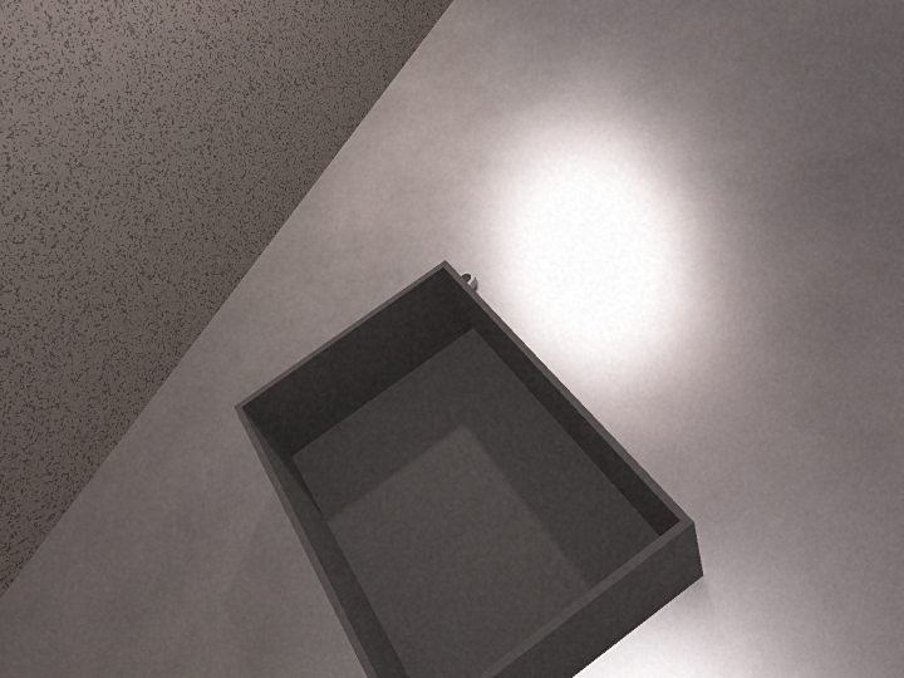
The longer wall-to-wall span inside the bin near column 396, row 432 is 210 millimetres.
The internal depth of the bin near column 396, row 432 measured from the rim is 63 millimetres.
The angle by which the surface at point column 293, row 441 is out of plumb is 0 deg.
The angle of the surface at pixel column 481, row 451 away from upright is 90 deg.
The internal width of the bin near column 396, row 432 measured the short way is 146 millimetres.
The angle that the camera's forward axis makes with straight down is 41 deg.
